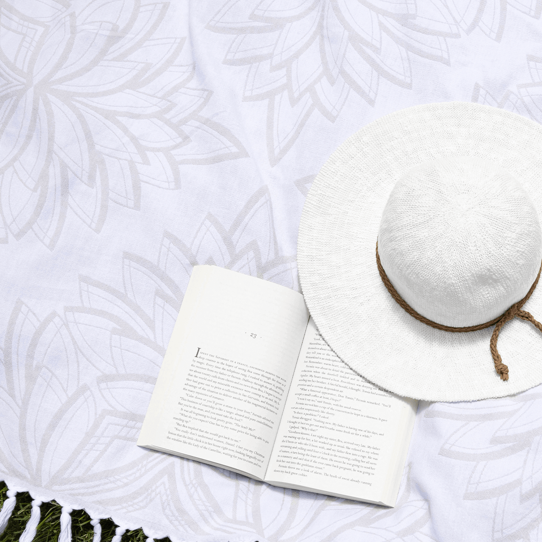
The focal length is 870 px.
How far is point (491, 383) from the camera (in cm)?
94.4
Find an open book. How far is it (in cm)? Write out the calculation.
Location: (273, 396)
Opposite edges: (173, 330), (399, 478)
Apparent span = √((399 − 173)² + (478 − 330)²) = 270 px
Actual span ≈ 30.5 cm
Distance from the camera = focal length × actual span ÷ apparent span = 870 × 30.5 ÷ 270 = 98.3 cm
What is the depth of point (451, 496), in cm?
94.7
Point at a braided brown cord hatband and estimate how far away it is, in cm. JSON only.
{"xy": [475, 327], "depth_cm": 93.7}
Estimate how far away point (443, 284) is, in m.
0.880
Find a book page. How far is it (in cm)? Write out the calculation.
Location: (227, 371)
Opposite edges: (200, 459), (254, 277)
Apparent span = √((254 − 200)² + (459 − 277)²) = 190 px
Actual span ≈ 21.6 cm
Distance from the camera = focal length × actual span ÷ apparent span = 870 × 21.6 ÷ 190 = 98.9 cm
